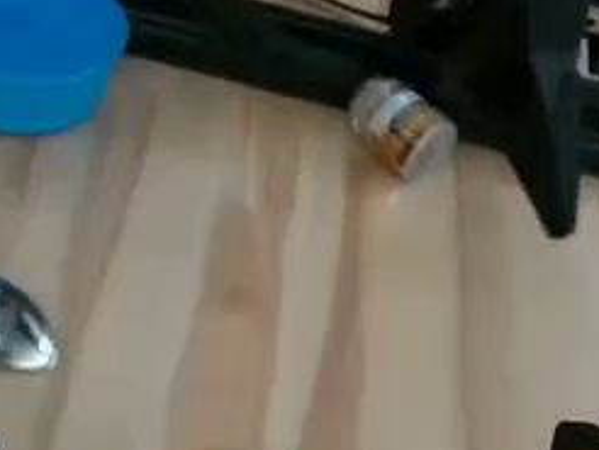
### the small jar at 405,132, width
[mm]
around 41 millimetres

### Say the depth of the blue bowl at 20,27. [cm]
around 46.4 centimetres

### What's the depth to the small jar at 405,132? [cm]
around 45.9 centimetres

